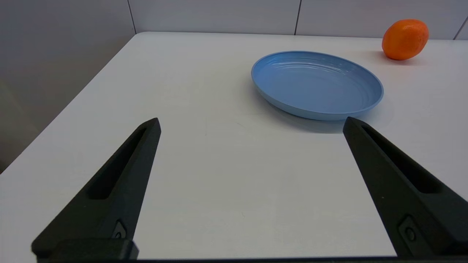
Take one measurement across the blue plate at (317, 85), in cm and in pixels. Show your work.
True span ≈ 19.3 cm
Edge pixels: (251, 77), (383, 95)
Span in the image = √((383 - 251)² + (95 - 77)²) = 133 px
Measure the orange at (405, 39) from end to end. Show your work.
True span ≈ 7.6 cm
Edge pixels: (405, 19), (405, 59)
Span in the image = 59 - 19 = 40 px
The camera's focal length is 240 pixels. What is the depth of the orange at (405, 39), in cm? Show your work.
Distance from the camera = focal length × true span / span in the image = 240 × 7.6 / 40 = 45.6 cm
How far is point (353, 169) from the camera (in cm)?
26.5
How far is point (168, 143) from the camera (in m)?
0.291
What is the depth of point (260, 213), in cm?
22.3
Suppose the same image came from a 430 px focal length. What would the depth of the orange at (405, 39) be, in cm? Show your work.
Distance from the camera = focal length × true span / span in the image = 430 × 7.6 / 40 = 81.7 cm
